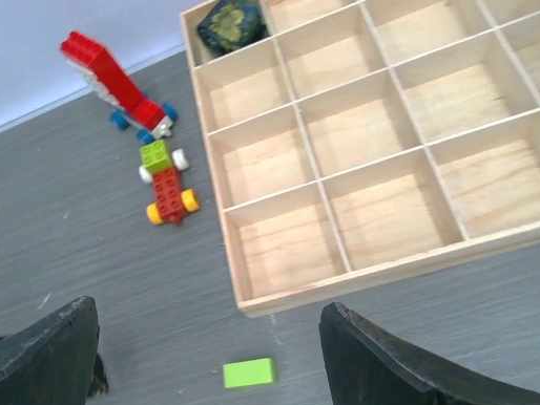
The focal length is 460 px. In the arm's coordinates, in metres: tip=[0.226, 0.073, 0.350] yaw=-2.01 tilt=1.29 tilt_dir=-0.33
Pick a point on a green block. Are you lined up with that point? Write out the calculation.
Green block: at (156, 156)
Where the gripper would land if lowered vertically: (333, 403)
Gap right in the image ≈ -0.179 m
Gap up in the image ≈ 0.291 m
Image right, in the arm's axes = (cos(yaw), sin(yaw)) = (cos(-2.01), sin(-2.01)) = (-0.425, -0.905)
Image up, in the arm's axes = (-sin(yaw), cos(yaw)) = (0.905, -0.425)
Move = gap right * image right + gap up * image up = -0.179 * (-0.425, -0.905) + 0.291 * (0.905, -0.425) = (0.339, 0.038) m
New position = tip + move = (0.226, 0.073) + (0.339, 0.038) = (0.565, 0.111) m
Distance to move = sqrt(0.339^2 + 0.038^2) = 0.341 m
Lined up (within 0.02 m)? 0.341 >= 0.02, so no
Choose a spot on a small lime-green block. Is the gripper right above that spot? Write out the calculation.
Small lime-green block: at (249, 372)
Where the gripper would land if lowered vertically: (333, 403)
Gap right in the image ≈ -0.077 m
Gap up in the image ≈ 0.030 m
Image right, in the arm's axes = (cos(yaw), sin(yaw)) = (cos(-2.01), sin(-2.01)) = (-0.425, -0.905)
Image up, in the arm's axes = (-sin(yaw), cos(yaw)) = (0.905, -0.425)
Move = gap right * image right + gap up * image up = -0.077 * (-0.425, -0.905) + 0.030 * (0.905, -0.425) = (0.060, 0.057) m
New position = tip + move = (0.226, 0.073) + (0.060, 0.057) = (0.286, 0.130) m
Distance to move = sqrt(0.060^2 + 0.057^2) = 0.083 m
Lined up (within 0.02 m)? 0.083 >= 0.02, so no
